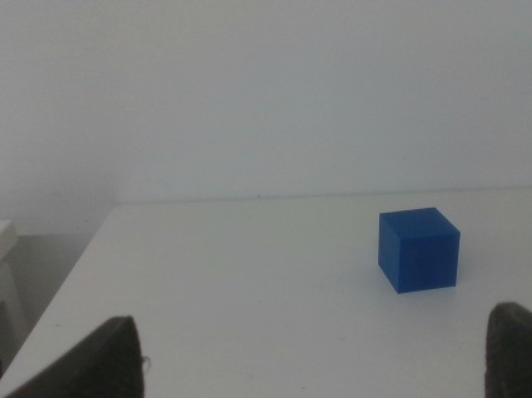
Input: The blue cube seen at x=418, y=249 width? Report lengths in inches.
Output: about 2.7 inches
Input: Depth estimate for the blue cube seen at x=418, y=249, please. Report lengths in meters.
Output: about 0.448 meters
